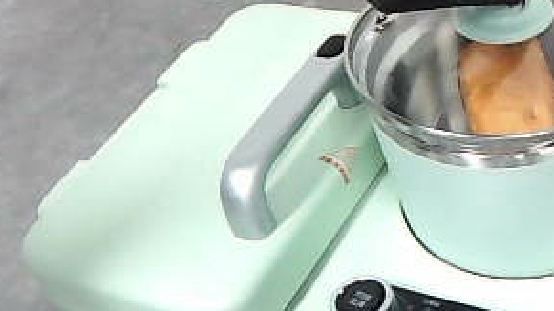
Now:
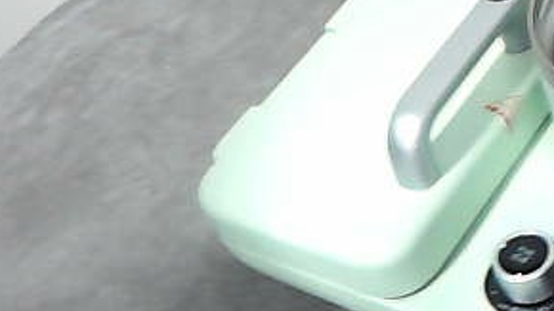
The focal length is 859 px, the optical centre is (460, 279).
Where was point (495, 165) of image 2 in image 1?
[333, 214]
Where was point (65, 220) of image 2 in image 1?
out of view
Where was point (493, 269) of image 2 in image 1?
out of view
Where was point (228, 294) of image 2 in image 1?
out of view
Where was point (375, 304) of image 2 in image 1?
out of view
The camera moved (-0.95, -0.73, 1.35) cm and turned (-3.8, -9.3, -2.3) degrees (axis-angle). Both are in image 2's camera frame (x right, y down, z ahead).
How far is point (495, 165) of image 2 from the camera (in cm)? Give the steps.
Match in image 1: (333, 214)
Lens distortion: small
With the camera's turn undone = (333, 214) rotated by (3.8, 9.3, 2.3) degrees = (477, 155)
Disparity in x = 477 - 495 = -18 px
Pixels from centre = 477 - 460 = 17 px
Depth = (focal length * move right - pixels from centre * move ahead) / disparity = (859 * (-0.95) - 17 * 1.35) / (-18) = (-816.05 - 22.95) / (-18) = -839 / (-18) = 46.6 cm
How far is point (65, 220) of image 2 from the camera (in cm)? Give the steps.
Match in image 1: out of view, so can't triangulate
Depth: about 67.5 cm
